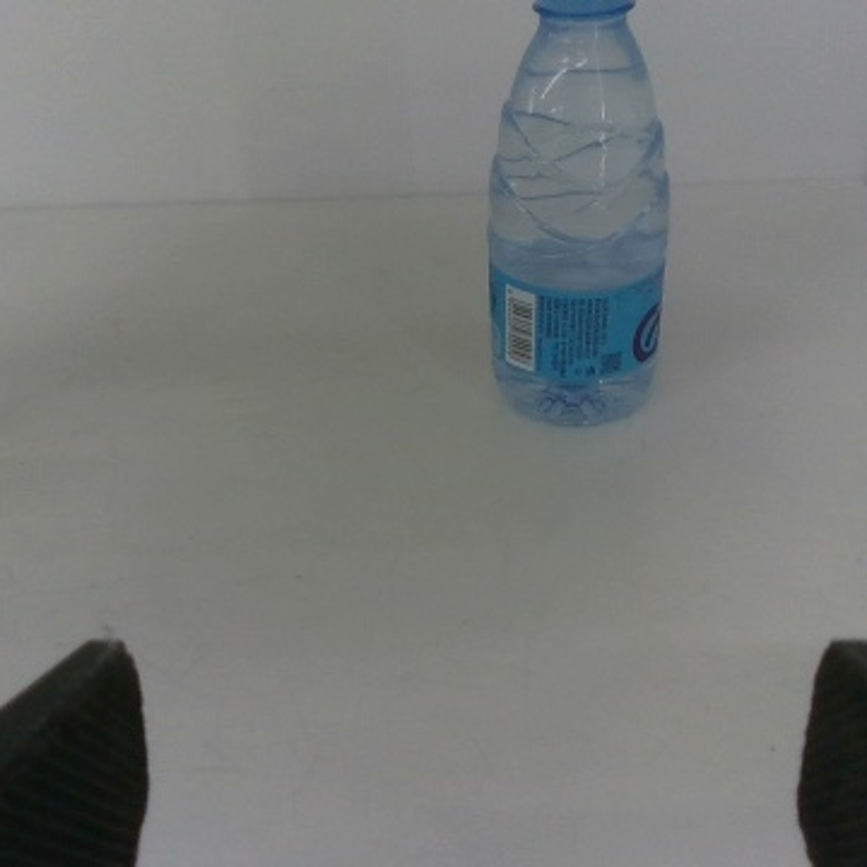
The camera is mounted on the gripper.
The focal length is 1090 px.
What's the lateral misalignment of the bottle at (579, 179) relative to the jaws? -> right 4.6 centimeters
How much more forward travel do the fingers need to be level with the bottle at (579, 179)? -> 27.0 centimeters
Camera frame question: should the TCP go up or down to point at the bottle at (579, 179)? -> up
